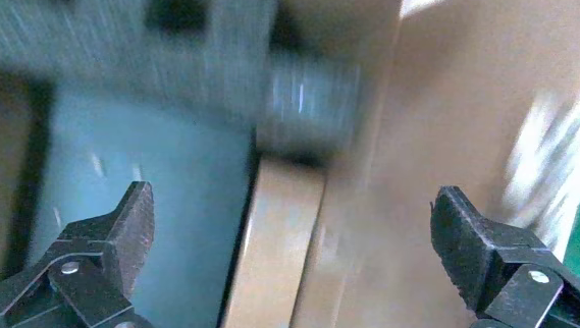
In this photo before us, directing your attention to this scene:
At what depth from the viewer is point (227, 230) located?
41.3 cm

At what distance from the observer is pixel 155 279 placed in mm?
410

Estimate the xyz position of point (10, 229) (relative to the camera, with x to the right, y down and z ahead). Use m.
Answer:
(-0.244, 0.057, 0.374)

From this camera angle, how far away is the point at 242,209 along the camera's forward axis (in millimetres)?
411

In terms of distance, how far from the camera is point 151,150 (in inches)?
15.47

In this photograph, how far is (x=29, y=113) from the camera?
0.36 meters

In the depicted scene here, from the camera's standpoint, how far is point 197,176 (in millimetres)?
403

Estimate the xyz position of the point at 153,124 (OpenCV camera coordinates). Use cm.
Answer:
(-12.1, -3.5, 38.7)

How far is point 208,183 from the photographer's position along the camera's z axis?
1.330ft

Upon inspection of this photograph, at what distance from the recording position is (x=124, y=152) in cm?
39.1

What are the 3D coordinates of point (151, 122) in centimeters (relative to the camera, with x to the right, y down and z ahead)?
(-12.2, -3.6, 38.6)

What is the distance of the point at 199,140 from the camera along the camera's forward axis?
396mm
